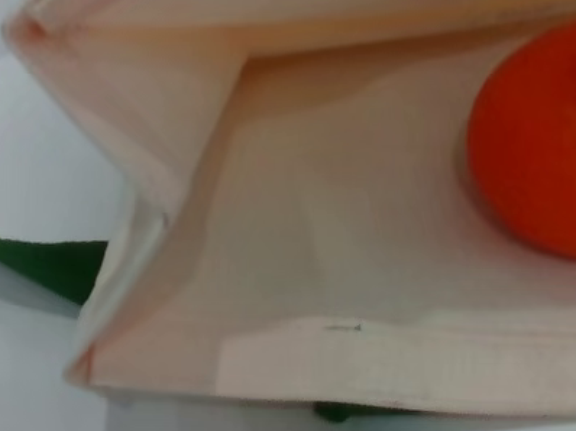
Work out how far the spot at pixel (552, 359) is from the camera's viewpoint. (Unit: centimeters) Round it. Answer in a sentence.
The distance between the lens and the spot at pixel (552, 359) is 27 centimetres.
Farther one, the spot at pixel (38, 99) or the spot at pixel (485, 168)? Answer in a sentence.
Of the spot at pixel (38, 99) and the spot at pixel (485, 168), the more distant from the viewpoint is the spot at pixel (38, 99).
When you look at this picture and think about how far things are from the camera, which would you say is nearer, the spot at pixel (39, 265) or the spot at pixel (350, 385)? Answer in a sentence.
Of the spot at pixel (39, 265) and the spot at pixel (350, 385), the camera is closer to the spot at pixel (350, 385).
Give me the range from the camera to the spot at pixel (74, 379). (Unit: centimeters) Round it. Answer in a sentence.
Relative to the camera, the spot at pixel (74, 379) sits at a depth of 29 centimetres.
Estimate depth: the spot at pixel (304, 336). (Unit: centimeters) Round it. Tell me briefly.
The depth of the spot at pixel (304, 336) is 29 centimetres.
